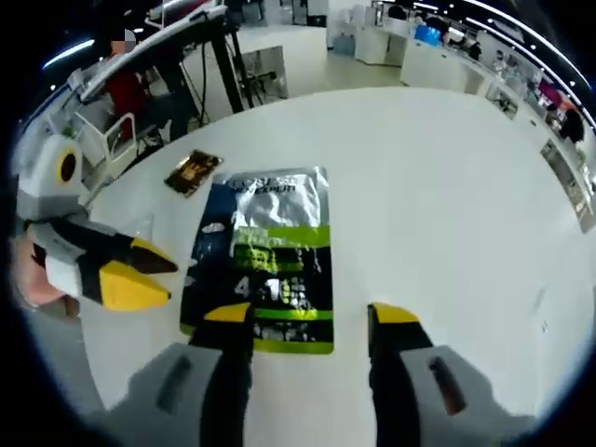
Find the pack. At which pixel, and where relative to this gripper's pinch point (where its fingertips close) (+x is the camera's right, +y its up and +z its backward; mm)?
(270,251), offset (-41, 30, -22)

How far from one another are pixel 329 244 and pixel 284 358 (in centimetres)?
9.4

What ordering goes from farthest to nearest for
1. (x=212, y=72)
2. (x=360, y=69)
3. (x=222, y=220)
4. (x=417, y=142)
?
(x=360, y=69), (x=212, y=72), (x=417, y=142), (x=222, y=220)

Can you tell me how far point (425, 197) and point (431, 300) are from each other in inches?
3.96

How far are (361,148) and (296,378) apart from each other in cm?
22.9

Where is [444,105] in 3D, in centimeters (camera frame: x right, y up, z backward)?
(29.3, 24.5, -28.9)

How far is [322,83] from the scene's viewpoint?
1.562 m

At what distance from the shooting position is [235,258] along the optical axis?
14.8cm

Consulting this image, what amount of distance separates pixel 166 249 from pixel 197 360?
0.479 ft

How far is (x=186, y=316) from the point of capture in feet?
0.407

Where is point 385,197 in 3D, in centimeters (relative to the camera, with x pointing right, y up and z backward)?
(7.2, 2.0, -17.3)

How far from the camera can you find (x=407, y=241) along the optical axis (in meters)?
0.150

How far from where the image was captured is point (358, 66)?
226.4 cm

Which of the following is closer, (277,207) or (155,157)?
(277,207)

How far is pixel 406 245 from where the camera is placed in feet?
0.488

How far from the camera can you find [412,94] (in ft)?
0.985

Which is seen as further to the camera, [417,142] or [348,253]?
[417,142]

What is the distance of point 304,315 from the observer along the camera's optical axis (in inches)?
4.96
